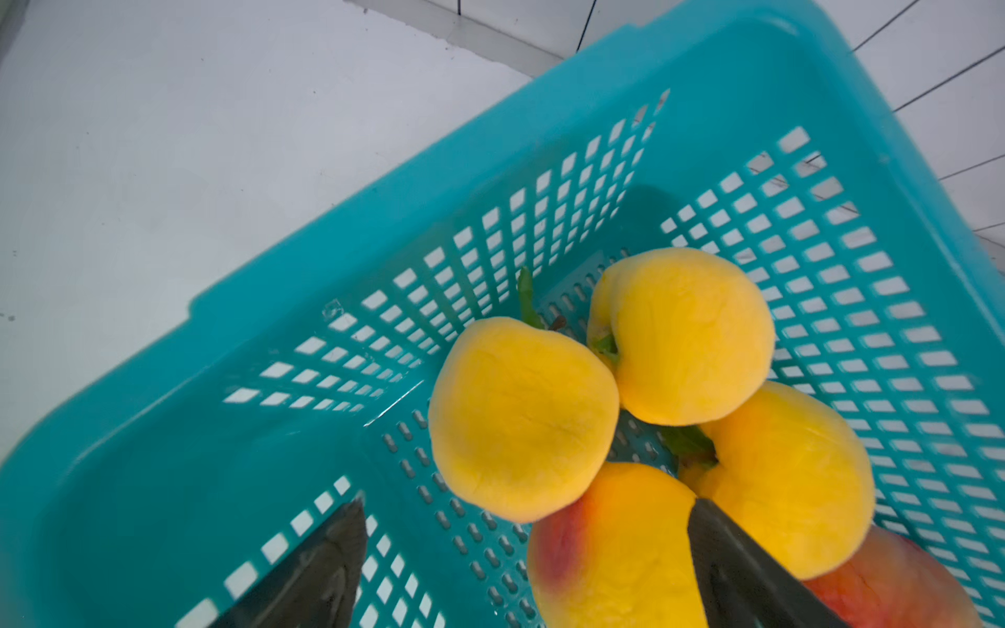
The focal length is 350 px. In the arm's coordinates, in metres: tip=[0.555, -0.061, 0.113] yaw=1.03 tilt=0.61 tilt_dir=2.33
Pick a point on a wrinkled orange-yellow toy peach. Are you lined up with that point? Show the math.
Wrinkled orange-yellow toy peach: pixel (525, 393)
Spot straight below the gripper: (509, 492)
Offset right in the picture ~ 0.005 m
Offset up in the picture ~ 0.029 m
Picture right, in the arm's axes = (cos(yaw), sin(yaw)) = (cos(1.03), sin(1.03)) = (0.515, 0.857)
Picture up, in the arm's axes = (-sin(yaw), cos(yaw)) = (-0.857, 0.515)
Move = offset right * picture right + offset up * picture up = 0.005 * (0.515, 0.857) + 0.029 * (-0.857, 0.515) = (-0.022, 0.019) m
Goal = tip + move = (0.555, -0.061) + (-0.022, 0.019) = (0.533, -0.042) m
Distance to move = sqrt((-0.022)**2 + 0.019**2) = 0.029 m
Lined up (within 0.02 m)? 0.029 >= 0.02, so no
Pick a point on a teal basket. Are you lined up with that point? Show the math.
Teal basket: pixel (713, 134)
Spot straight below the gripper: (509, 492)
Offset right in the picture ~ 0.083 m
Offset up in the picture ~ 0.124 m
Picture right, in the arm's axes = (cos(yaw), sin(yaw)) = (cos(1.03), sin(1.03)) = (0.515, 0.857)
Picture up, in the arm's axes = (-sin(yaw), cos(yaw)) = (-0.857, 0.515)
Move = offset right * picture right + offset up * picture up = 0.083 * (0.515, 0.857) + 0.124 * (-0.857, 0.515) = (-0.064, 0.135) m
Goal = tip + move = (0.555, -0.061) + (-0.064, 0.135) = (0.491, 0.074) m
Distance to move = sqrt((-0.064)**2 + 0.135**2) = 0.149 m
Lined up (within 0.02 m)? 0.149 >= 0.02, so no
